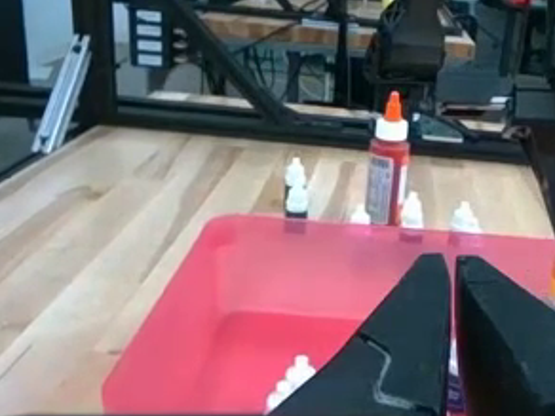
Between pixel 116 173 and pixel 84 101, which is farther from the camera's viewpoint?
pixel 84 101

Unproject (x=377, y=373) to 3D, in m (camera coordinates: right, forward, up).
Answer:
(0.011, 0.065, -0.017)

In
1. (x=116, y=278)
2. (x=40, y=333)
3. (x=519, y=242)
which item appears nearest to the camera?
(x=519, y=242)

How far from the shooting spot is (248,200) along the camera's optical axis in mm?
608

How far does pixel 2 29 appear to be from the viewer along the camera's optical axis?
11.366ft

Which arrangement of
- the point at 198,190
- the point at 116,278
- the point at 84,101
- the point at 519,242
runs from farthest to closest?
the point at 84,101 > the point at 198,190 > the point at 116,278 > the point at 519,242

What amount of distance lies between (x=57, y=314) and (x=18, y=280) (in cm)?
5.8

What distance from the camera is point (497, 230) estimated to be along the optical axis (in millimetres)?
550

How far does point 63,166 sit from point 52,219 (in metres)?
0.13

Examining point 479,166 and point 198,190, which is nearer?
point 198,190

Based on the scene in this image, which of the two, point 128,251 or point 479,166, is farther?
point 479,166

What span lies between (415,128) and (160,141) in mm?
309

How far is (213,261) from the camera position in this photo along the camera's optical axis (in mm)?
411

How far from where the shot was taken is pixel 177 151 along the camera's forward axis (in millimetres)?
736

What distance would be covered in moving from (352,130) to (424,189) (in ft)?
0.55

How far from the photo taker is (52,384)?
368 millimetres

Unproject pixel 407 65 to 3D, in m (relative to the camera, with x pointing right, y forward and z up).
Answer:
(0.138, 0.641, 0.152)

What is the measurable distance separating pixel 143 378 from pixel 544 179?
22.4 centimetres

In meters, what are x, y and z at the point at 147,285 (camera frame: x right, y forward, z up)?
(-0.087, 0.463, -0.054)

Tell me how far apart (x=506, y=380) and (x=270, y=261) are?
0.35 m

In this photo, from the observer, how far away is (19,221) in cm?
55.7

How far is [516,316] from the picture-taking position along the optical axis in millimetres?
76

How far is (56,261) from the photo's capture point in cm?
49.5
